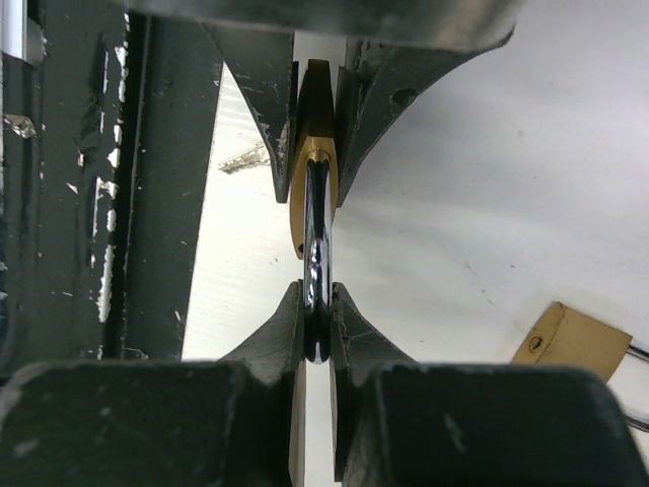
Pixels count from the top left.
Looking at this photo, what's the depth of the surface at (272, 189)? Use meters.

Its depth is about 0.207 meters.

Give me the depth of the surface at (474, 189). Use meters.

Close to 0.206 meters.

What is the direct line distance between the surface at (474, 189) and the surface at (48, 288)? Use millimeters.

Close to 240 millimeters.

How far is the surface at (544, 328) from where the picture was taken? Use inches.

It's roughly 8.6 inches from the lens.

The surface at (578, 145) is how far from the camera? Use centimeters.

I'd estimate 19.9 centimeters.

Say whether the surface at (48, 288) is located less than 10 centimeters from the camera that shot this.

No.

